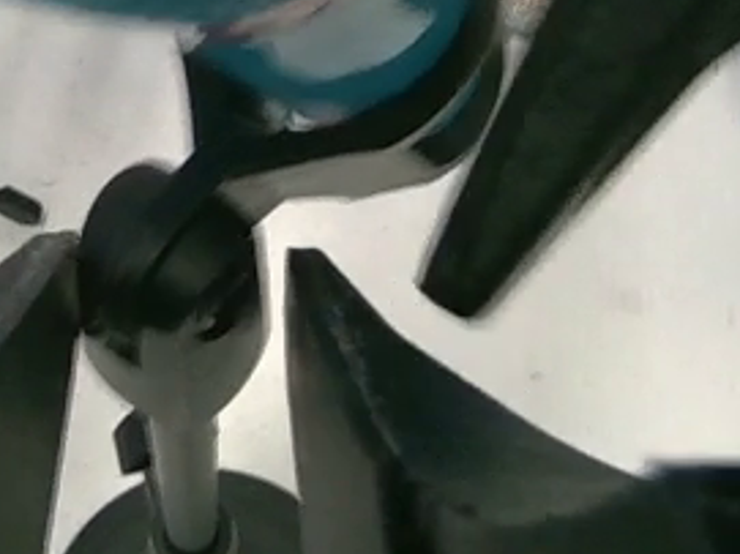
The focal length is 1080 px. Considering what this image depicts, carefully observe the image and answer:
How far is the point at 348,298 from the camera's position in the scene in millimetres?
122

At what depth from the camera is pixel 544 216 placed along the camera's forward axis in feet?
0.269

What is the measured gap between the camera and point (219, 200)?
0.127m

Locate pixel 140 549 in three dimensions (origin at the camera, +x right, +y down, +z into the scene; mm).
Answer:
(-82, 97, 389)

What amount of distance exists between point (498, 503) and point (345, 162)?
0.062 metres

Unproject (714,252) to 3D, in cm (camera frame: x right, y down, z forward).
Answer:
(14.6, -1.2, 48.9)

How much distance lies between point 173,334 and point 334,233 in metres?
0.342

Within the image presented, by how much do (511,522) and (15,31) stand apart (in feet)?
1.677

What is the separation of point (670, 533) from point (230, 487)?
382mm

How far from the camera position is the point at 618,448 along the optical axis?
442 mm

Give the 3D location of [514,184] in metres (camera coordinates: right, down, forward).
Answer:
(0.010, -0.007, 0.080)

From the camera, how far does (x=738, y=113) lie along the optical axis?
527mm

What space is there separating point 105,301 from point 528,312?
0.350 meters

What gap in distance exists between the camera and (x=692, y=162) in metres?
0.510

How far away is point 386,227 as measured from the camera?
475 millimetres

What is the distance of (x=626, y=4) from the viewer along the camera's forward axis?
0.223ft

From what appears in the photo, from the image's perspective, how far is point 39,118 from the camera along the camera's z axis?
481 millimetres

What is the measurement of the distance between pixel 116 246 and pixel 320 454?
4.1 centimetres
